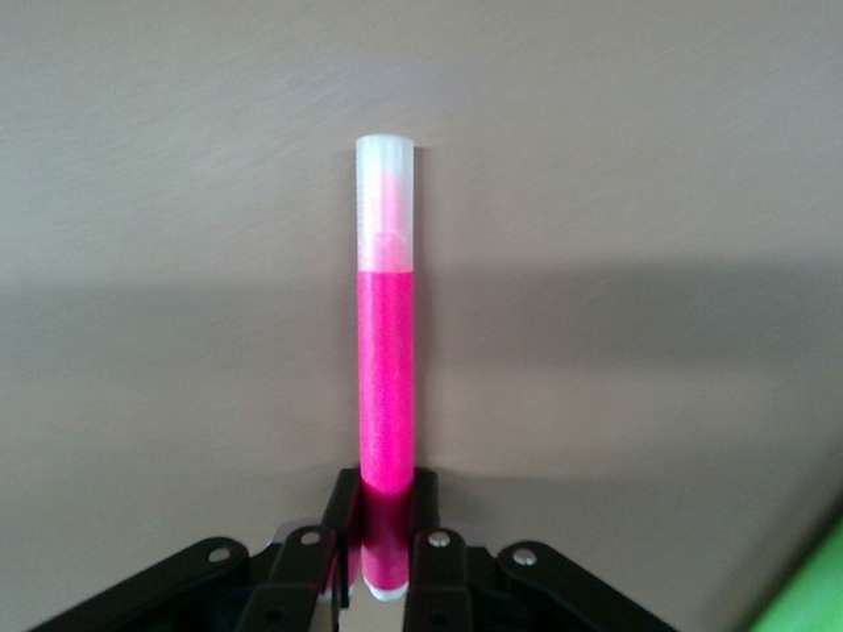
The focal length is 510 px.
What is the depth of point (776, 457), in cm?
14.8
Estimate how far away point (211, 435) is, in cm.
16.5
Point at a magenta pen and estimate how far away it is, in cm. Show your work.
Pixel: (385, 157)
Opposite edges: (384, 134), (384, 599)
Apparent size = 599 - 134 = 465 px
Real size ~ 13.1 cm
Distance from the camera = focal length * real size / apparent size = 510 * 13.1 / 465 = 14.4 cm
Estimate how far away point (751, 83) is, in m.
0.129
